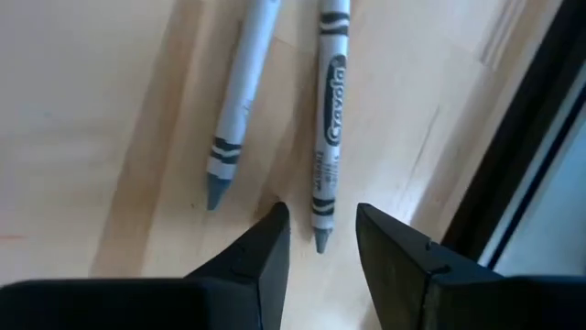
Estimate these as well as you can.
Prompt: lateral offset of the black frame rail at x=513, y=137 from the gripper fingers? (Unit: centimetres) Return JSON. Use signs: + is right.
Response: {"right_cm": 8.8}

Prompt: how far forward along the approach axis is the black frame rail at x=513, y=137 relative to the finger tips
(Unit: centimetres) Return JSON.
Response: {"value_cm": 3.6}

